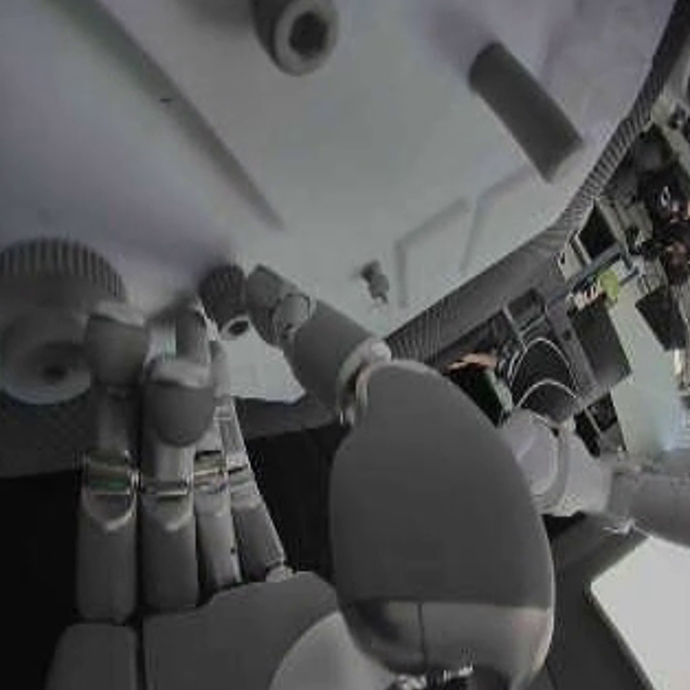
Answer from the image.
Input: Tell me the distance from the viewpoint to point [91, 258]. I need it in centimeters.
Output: Maybe 7.0 cm.
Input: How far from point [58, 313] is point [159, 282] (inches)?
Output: Around 1.7 in.
